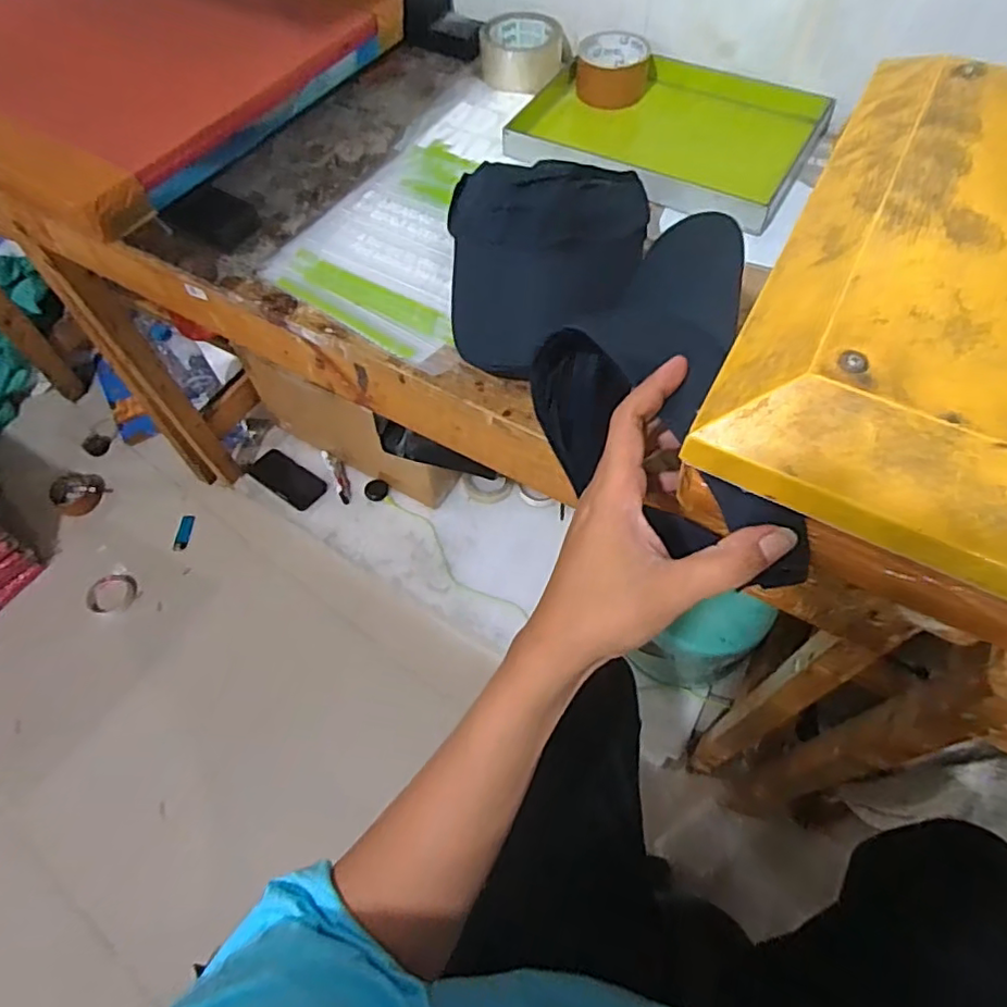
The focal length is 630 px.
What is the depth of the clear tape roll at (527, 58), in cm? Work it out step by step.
Edges: (479, 49), (566, 49)
True size across the line of sight: about 10.8 cm
Size in pixels = 566 - 479 = 87 px
Distance = focal length * true size / size in pixels = 630 * 10.8 / 87 = 78.2 cm
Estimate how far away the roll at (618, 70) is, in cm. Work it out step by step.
Edges: (613, 30), (613, 110)
True size across the line of sight: about 9.6 cm
Size in pixels = 110 - 30 = 80 px
Distance = focal length * true size / size in pixels = 630 * 9.6 / 80 = 75.6 cm
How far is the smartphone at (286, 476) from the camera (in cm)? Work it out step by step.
Edges: (258, 458), (318, 500)
True size across the line of sight: about 15.6 cm
Size in pixels = sqrt((318 - 258)^2 + (500 - 458)^2) = 73 px
Distance = focal length * true size / size in pixels = 630 * 15.6 / 73 = 134.6 cm
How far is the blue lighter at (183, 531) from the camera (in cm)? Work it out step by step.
Edges: (189, 515), (179, 551)
True size across the line of sight: about 8.1 cm
Size in pixels = sqrt((189 - 179)^2 + (551 - 515)^2) = 37 px
Distance = focal length * true size / size in pixels = 630 * 8.1 / 37 = 137.9 cm
